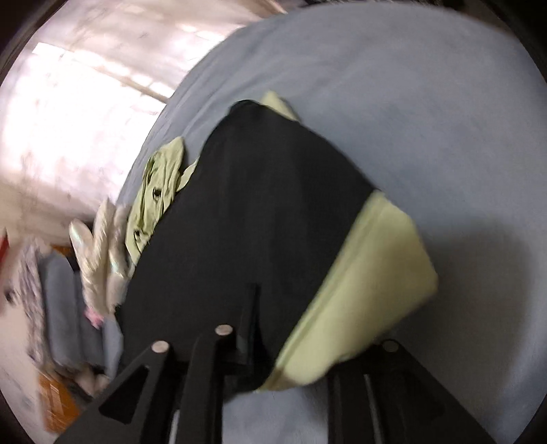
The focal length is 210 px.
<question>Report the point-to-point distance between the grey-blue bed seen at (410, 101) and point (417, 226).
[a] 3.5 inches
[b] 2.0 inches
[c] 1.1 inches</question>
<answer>a</answer>
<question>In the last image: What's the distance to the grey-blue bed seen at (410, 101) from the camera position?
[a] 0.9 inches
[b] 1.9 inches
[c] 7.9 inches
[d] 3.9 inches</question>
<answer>d</answer>
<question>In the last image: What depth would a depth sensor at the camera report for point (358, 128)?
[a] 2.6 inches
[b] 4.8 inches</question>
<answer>b</answer>
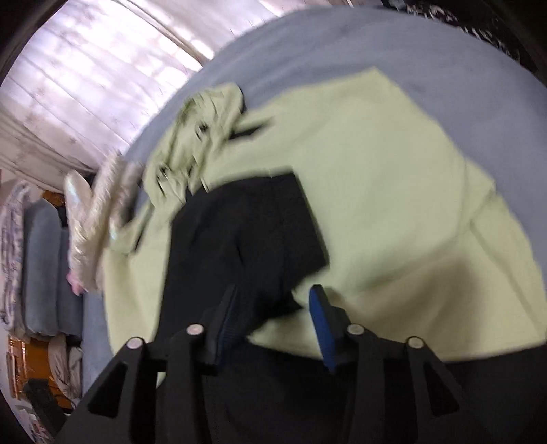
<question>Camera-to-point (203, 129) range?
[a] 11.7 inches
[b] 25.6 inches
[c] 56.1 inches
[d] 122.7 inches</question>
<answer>a</answer>
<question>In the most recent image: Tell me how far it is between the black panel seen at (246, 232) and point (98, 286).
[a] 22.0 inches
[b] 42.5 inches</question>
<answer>a</answer>
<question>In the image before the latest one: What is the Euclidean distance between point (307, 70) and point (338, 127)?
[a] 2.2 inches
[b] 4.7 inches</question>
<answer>b</answer>
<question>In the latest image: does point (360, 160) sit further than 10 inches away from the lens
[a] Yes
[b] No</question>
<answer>b</answer>
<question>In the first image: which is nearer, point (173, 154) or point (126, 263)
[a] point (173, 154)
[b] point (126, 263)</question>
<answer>a</answer>
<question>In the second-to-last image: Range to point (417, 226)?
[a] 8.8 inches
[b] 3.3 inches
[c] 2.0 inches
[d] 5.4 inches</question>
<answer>b</answer>
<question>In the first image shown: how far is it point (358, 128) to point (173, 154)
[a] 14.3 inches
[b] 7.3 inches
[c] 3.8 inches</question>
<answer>a</answer>
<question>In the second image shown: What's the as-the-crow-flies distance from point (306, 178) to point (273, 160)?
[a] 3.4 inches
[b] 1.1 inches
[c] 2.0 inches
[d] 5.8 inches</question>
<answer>c</answer>
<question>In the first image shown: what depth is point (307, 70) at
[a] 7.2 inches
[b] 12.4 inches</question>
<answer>a</answer>
